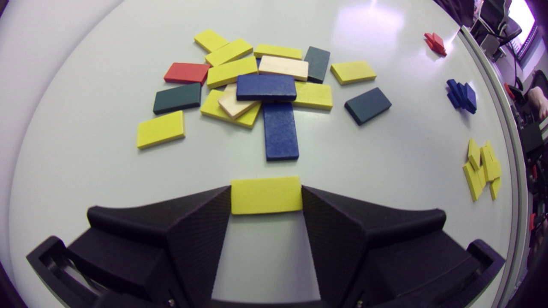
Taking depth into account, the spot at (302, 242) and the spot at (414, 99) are 17cm apart.
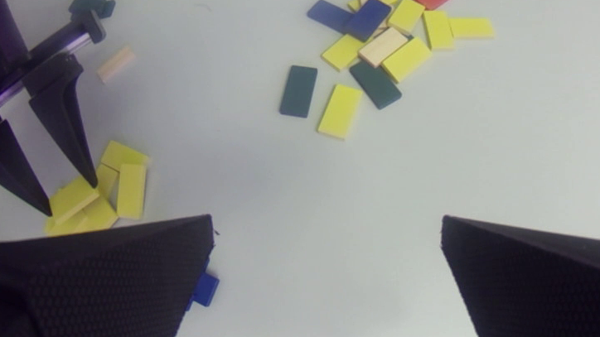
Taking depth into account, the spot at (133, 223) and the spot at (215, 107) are 11cm apart.
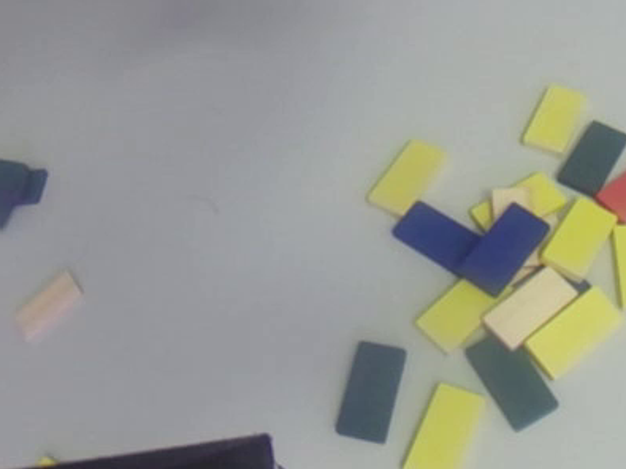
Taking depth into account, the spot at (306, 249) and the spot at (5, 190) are 19cm apart.
